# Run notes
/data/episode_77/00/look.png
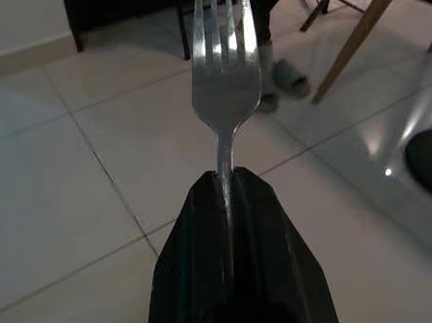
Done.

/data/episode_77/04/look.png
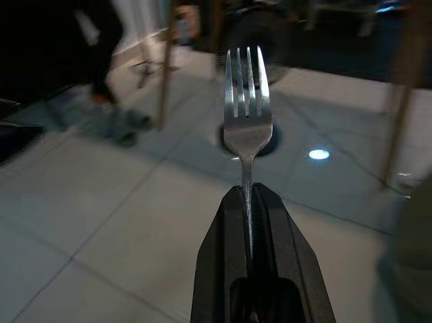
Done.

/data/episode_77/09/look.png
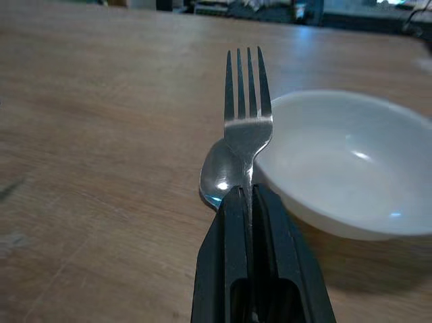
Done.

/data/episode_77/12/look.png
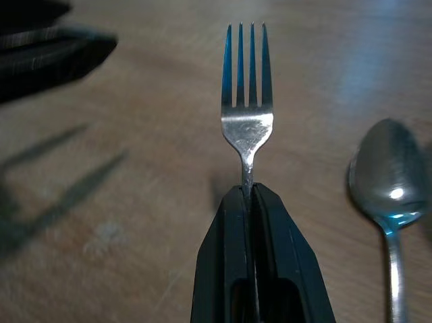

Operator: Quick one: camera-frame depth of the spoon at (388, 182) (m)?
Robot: approx. 0.148 m
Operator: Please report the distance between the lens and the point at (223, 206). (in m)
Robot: approx. 0.087 m
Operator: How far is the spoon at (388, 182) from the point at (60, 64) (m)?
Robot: approx. 0.167 m
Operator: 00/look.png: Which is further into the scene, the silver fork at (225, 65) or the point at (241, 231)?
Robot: the silver fork at (225, 65)
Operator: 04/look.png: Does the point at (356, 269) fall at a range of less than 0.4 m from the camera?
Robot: no
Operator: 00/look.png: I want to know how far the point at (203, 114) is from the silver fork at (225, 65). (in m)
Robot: approx. 0.020 m
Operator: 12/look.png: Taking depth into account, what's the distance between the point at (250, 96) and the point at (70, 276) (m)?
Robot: approx. 0.124 m
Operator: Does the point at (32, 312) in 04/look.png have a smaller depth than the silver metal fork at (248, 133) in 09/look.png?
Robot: no
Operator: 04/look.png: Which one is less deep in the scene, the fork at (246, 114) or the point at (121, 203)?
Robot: the fork at (246, 114)
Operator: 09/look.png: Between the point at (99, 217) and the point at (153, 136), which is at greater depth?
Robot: the point at (153, 136)
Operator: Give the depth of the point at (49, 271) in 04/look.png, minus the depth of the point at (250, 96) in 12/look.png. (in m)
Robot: 0.743 m
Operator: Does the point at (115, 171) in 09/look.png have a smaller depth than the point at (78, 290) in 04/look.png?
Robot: yes
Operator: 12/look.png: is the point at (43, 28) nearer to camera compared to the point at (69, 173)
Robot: yes
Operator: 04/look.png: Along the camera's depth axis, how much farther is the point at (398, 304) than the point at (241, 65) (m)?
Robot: approx. 0.647 m
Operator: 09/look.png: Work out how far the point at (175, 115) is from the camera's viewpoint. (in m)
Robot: approx. 0.301 m
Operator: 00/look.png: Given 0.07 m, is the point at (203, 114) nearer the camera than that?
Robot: no
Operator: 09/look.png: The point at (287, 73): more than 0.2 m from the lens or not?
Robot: yes
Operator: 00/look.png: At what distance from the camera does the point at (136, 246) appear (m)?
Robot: approx. 0.914 m
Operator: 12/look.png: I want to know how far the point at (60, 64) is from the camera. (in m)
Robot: approx. 0.111 m
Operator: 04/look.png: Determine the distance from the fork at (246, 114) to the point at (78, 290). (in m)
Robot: approx. 0.919 m
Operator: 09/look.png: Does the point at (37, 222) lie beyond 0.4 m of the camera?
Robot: no
